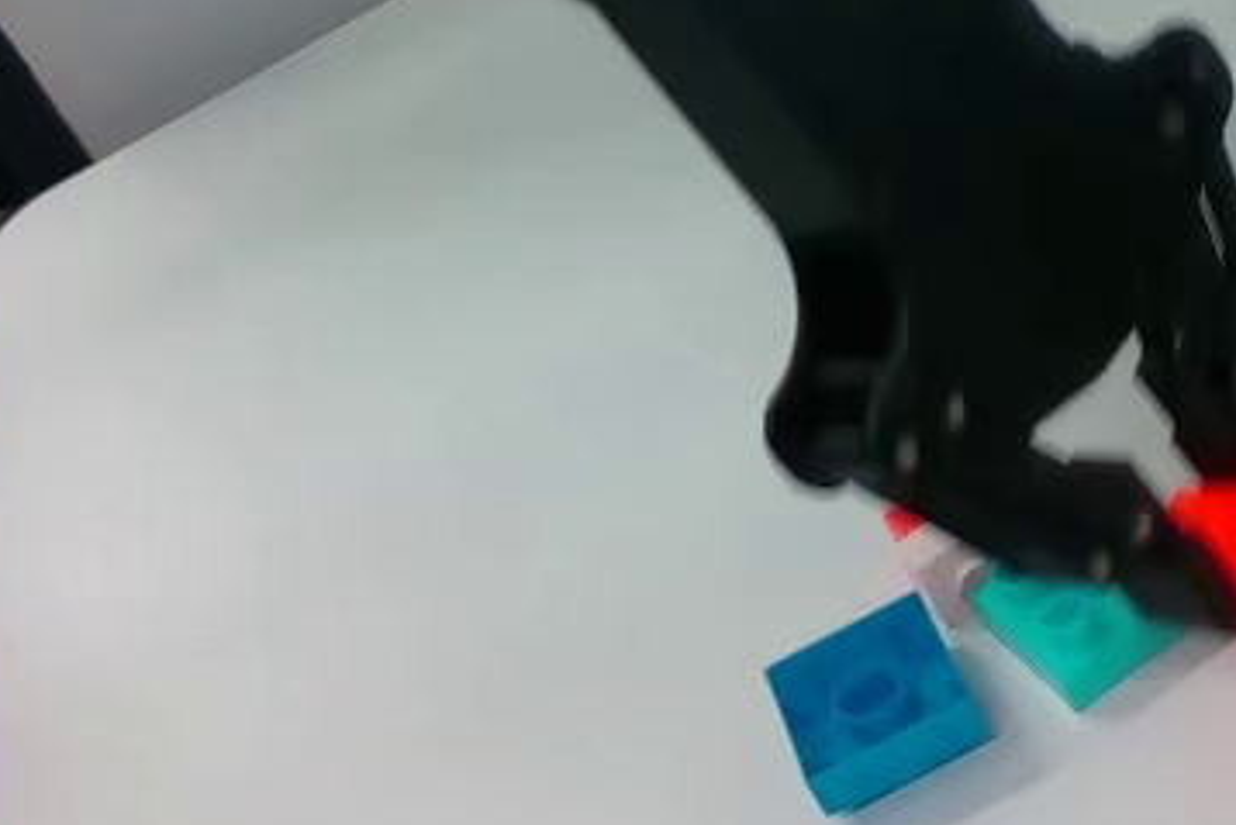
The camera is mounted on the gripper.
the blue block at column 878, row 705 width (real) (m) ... 0.03
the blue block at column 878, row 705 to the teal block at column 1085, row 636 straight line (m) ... 0.04
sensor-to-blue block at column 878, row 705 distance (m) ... 0.36
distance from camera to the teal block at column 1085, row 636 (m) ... 0.35
